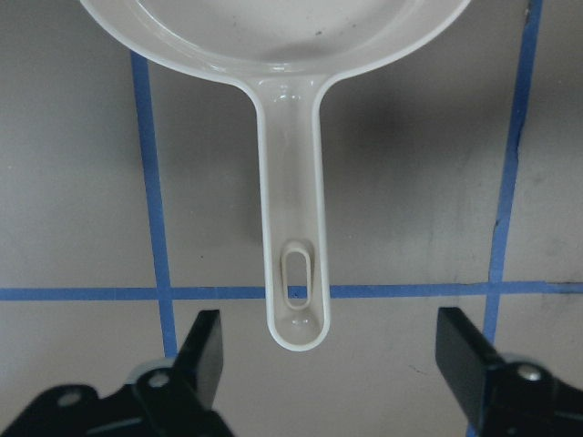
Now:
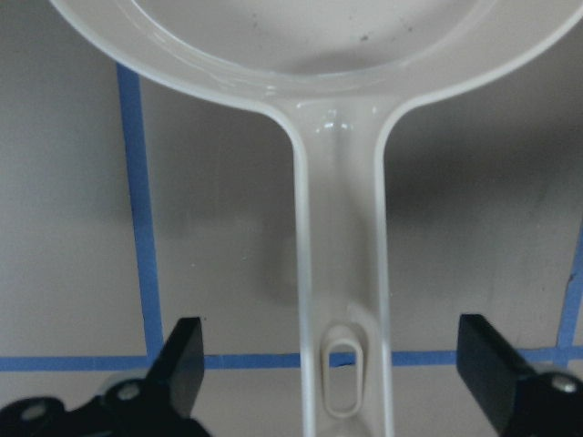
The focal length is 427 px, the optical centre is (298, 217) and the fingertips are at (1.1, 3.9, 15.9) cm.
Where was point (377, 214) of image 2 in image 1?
[317, 156]
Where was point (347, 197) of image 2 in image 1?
[296, 148]
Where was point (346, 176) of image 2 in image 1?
[296, 133]
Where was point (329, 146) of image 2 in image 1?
[283, 111]
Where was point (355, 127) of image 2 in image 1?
[301, 97]
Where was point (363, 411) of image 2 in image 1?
[312, 305]
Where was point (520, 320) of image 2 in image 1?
[457, 259]
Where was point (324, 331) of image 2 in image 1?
[283, 245]
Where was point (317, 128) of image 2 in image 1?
[274, 99]
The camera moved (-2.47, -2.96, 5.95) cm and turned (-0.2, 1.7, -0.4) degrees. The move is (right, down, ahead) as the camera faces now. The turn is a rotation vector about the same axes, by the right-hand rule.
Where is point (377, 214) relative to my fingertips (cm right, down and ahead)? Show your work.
In image 1: (317, 156)
Lens distortion: small
With the camera's turn undone = (317, 156) rotated by (0.2, -1.7, 0.4) degrees = (305, 155)
Shift in x = 305 - 377 = -72 px
Pixels from centre = 305 - 298 = 7 px
Depth = (focal length * move right - pixels from centre * move ahead) / shift = (427 * (-2.47) - 7 * 5.95) / (-72) = (-1054.69 - 41.65) / (-72) = -1096.34 / (-72) = 15.2 cm
Right of the camera = (x - centre x) * depth / focal length = (377 - 298) * 15.2 / 427 = 2.8 cm
Down from the camera = (y - centre y) * depth / focal length = (214 - 217) * 15.2 / 427 = -0.1 cm
Offset = (right, down, depth) - fingertips = (2.8, -0.1, 15.2) - (1.1, 3.9, 15.9) = (1.7, -4.0, -0.7) cm
Between the fingers? no
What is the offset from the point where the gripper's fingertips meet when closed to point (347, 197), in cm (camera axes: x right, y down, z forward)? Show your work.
In image 1: (296, 148)
Lens distortion: small
With the camera's turn undone = (296, 148) rotated by (0.2, -1.7, 0.4) degrees = (284, 146)
Shift in x = 284 - 347 = -63 px
Pixels from centre = 284 - 298 = -14 px
Depth = (focal length * move right - pixels from centre * move ahead) / shift = (427 * (-2.47) - (-14) * 5.95) / (-63) = (-1054.69 - (-83.3)) / (-63) = -971.39 / (-63) = 15.4 cm
Right of the camera = (x - centre x) * depth / focal length = (347 - 298) * 15.4 / 427 = 1.8 cm
Down from the camera = (y - centre y) * depth / focal length = (197 - 217) * 15.4 / 427 = -0.7 cm
Offset = (right, down, depth) - fingertips = (1.8, -0.7, 15.4) - (1.1, 3.9, 15.9) = (0.7, -4.6, -0.5) cm
Between the fingers? no
